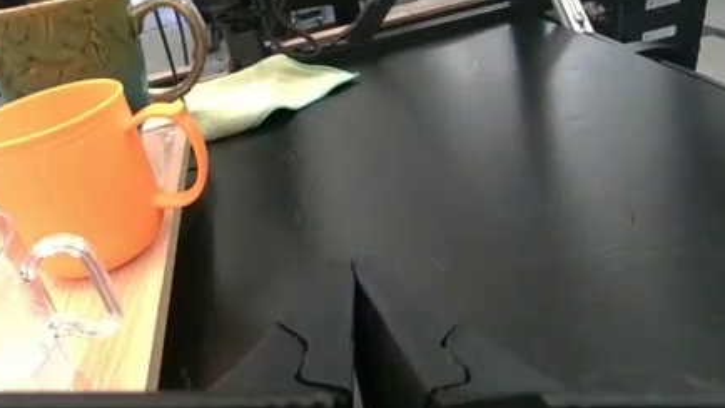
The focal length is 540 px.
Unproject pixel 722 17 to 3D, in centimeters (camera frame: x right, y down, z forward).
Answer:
(146.8, -76.9, 236.5)

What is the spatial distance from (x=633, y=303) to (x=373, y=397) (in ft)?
0.738

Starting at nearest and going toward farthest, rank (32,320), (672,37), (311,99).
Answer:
(32,320), (311,99), (672,37)

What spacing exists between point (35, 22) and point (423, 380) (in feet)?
1.064

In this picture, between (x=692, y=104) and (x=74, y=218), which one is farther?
(x=692, y=104)

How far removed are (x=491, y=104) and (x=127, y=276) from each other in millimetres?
330

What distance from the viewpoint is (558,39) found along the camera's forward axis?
0.572 m

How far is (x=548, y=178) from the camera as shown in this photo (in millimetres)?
371

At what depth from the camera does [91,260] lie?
17.6cm

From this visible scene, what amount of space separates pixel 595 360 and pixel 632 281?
56mm

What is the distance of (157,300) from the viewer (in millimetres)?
262

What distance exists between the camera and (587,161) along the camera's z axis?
1.248ft

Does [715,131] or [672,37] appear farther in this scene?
[672,37]

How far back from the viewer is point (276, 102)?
53.5 centimetres

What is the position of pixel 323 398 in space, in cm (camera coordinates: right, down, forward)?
(-0.3, 1.3, 3.6)

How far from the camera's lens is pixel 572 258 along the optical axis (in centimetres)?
30.4

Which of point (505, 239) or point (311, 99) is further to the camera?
point (311, 99)

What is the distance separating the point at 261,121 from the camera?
52.1 cm

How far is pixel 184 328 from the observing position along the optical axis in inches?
11.93

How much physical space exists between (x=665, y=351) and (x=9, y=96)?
36.7cm

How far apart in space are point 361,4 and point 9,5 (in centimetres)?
59.6

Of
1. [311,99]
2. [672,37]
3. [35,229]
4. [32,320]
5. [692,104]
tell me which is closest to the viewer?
[32,320]

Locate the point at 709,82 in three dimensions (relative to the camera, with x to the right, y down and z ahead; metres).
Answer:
(0.263, -0.093, 0.441)
